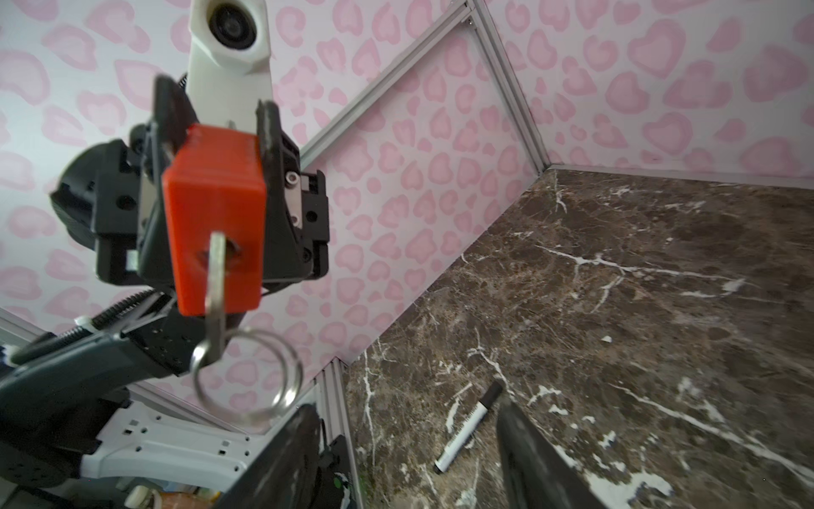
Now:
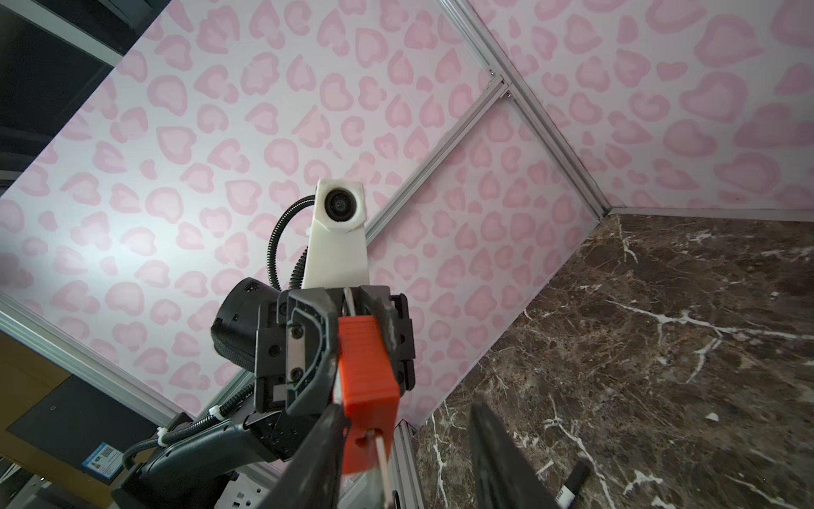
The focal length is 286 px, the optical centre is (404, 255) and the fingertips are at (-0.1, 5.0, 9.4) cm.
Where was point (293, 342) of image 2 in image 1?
[149, 186]
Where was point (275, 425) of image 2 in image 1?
[162, 331]
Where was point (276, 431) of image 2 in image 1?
[163, 338]
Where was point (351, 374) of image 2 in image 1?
[190, 161]
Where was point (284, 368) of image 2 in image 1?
[136, 222]
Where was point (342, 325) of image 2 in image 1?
[197, 128]
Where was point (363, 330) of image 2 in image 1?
[228, 138]
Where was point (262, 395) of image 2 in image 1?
[108, 260]
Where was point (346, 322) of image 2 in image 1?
[205, 127]
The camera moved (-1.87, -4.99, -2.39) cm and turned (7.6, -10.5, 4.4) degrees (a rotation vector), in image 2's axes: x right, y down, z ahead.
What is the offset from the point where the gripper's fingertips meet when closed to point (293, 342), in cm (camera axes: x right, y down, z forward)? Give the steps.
Same point in image 1: (149, 186)
Lens distortion: small, but non-square pixels can throw off triangulation
Depth by eye ≈ 16.6 cm
Right of the camera ≈ -6.5 cm
Down from the camera ≈ 4.7 cm
From the fingertips = (right, down, depth) - fingertips = (-6.5, 4.7, 16.6) - (-0.1, 5.0, 9.4) = (-6.4, -0.3, 7.2) cm
If I closed now, would that point be between the fingertips? no
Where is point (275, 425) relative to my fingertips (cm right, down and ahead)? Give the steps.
Same point in image 1: (162, 331)
Lens distortion: small, but non-square pixels can throw off triangulation
Depth by eye ≈ 26.2 cm
Right of the camera ≈ -11.9 cm
Down from the camera ≈ 14.6 cm
From the fingertips = (right, down, depth) - fingertips = (-11.9, 14.6, 26.2) - (-0.1, 5.0, 9.4) = (-11.8, 9.6, 16.8) cm
If I closed now, would that point be between the fingertips? no
